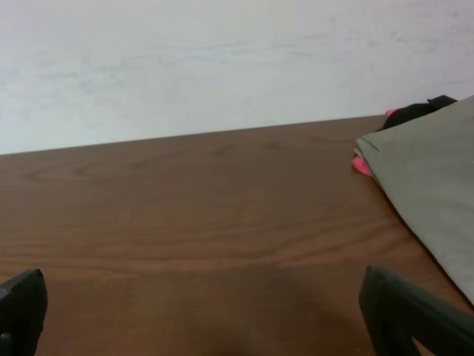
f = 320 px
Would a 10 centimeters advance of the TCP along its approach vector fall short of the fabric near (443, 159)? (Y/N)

Y.

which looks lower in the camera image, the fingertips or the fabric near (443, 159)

The fingertips.

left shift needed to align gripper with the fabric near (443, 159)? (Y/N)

N.

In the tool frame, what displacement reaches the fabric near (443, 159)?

30.3 centimeters to the right, 7.5 centimeters down and 30.1 centimeters forward.

